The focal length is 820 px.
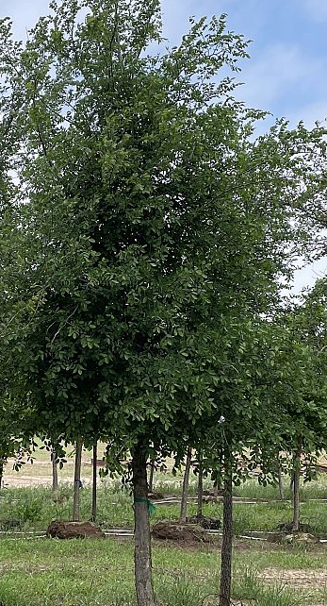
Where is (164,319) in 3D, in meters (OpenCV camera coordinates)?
(0.01, 0.11, 5.66)

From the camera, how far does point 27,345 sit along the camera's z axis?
577 centimetres

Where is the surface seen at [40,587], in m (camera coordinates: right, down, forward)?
(-1.42, 3.28, 9.37)

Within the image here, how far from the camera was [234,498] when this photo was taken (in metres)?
24.6

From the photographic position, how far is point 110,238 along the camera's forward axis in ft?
19.9

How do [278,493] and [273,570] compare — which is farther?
[278,493]

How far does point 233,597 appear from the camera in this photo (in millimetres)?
9149

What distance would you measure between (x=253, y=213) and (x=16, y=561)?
735 cm

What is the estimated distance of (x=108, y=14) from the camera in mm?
6062

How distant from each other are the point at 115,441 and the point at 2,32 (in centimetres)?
468

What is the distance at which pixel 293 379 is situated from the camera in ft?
20.7

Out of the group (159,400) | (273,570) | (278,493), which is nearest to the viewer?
(159,400)

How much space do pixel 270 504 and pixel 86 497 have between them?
4951 mm

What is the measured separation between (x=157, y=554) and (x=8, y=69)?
8128 millimetres

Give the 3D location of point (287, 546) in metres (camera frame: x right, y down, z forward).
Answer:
(2.14, 4.18, 14.15)

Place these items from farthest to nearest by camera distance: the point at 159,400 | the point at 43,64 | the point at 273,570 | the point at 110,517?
1. the point at 110,517
2. the point at 273,570
3. the point at 43,64
4. the point at 159,400

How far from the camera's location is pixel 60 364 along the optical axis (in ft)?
18.3

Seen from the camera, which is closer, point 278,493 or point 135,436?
point 135,436

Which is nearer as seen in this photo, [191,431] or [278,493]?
[191,431]

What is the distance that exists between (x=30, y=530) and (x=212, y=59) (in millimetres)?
10969

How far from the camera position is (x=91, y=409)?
5.65 meters

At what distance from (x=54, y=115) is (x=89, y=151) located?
26.1 inches

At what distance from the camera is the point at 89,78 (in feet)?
20.5
